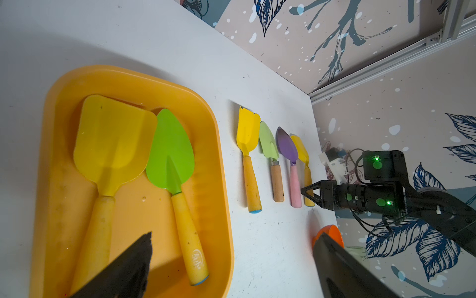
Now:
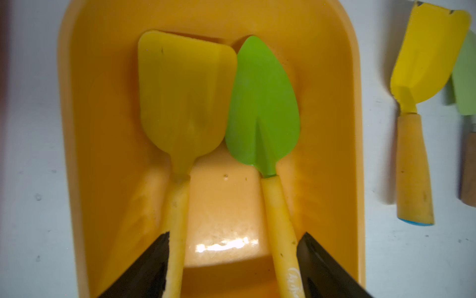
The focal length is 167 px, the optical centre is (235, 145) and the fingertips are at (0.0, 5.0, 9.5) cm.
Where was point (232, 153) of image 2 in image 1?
[151, 180]
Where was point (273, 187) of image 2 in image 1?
[179, 200]
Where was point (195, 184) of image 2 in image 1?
[118, 206]
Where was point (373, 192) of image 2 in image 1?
[237, 200]
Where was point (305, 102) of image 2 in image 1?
[197, 148]
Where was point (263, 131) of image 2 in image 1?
[172, 164]
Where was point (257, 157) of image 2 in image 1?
[168, 182]
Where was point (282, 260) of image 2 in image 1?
[189, 246]
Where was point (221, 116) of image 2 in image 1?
[144, 154]
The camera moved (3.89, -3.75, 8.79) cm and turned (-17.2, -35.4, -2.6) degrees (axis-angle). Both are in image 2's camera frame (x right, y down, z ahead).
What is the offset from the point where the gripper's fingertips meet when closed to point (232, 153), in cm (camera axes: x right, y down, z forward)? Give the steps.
Same point in image 1: (151, 180)
Lens distortion: small
Without the rotation = (151, 180) rotated by (17.2, 35.4, 2.6) degrees = (261, 126)
Shift in x = 261 - 232 = 29 px
Pixels from centre = 261 - 235 = 26 px
Depth = (focal length * move right - pixels from centre * move ahead) / shift = (167 * 3.89 - 26 * 8.79) / 29 = (649.63 - 228.54) / 29 = 421.09 / 29 = 14.5 cm
Right of the camera = (x - centre x) * depth / focal length = (232 - 235) * 14.5 / 167 = -0.3 cm
Down from the camera = (y - centre y) * depth / focal length = (153 - 145) * 14.5 / 167 = 0.7 cm
From the fingertips = (right, down, depth) - fingertips = (-0.3, 0.7, 14.5) - (0.0, 5.0, 9.5) = (-0.3, -4.3, 5.0) cm
Between the fingers? no
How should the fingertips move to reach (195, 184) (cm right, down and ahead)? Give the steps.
Same point in image 1: (118, 206)
Lens distortion: small
Without the rotation = (118, 206) rotated by (17.2, 35.4, 2.6) degrees = (238, 144)
Shift in x = 238 - 195 = 43 px
Pixels from centre = 238 - 235 = 3 px
Depth = (focal length * move right - pixels from centre * move ahead) / shift = (167 * 3.89 - 3 * 8.79) / 43 = (649.63 - 26.37) / 43 = 623.26 / 43 = 14.5 cm
Right of the camera ~ -3.4 cm
Down from the camera ~ 3.2 cm
From the fingertips = (right, down, depth) - fingertips = (-3.4, 3.2, 14.5) - (0.0, 5.0, 9.5) = (-3.4, -1.8, 5.0) cm
Between the fingers? no
